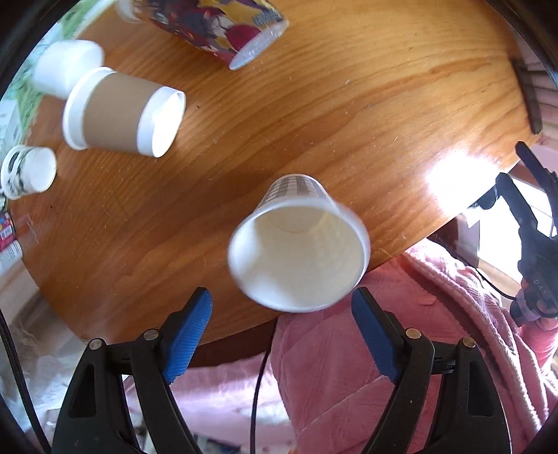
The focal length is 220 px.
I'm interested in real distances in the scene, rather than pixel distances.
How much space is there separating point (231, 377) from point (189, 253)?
767 millimetres

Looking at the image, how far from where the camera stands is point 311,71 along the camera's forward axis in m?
0.144

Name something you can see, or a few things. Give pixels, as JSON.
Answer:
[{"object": "grey-checked paper cup", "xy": [299, 251]}]

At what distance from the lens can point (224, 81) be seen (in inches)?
5.73

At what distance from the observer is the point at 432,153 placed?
6.85 inches

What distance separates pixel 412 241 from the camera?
216mm

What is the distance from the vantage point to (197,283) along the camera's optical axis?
22.8cm

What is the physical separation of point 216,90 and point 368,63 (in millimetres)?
141

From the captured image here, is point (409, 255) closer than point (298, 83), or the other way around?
point (298, 83)

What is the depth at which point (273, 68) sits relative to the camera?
0.468 ft

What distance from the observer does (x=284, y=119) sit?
16.3 cm

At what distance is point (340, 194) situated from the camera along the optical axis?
192mm

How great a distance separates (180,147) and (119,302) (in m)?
0.247

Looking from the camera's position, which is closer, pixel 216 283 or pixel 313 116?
pixel 313 116

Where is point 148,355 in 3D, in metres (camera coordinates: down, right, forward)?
(0.044, -0.047, 0.057)

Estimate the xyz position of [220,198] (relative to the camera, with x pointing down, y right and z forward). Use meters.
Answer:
(-0.032, -0.054, 0.190)

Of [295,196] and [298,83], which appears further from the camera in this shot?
[298,83]

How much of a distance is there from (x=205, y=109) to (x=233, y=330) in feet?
0.851
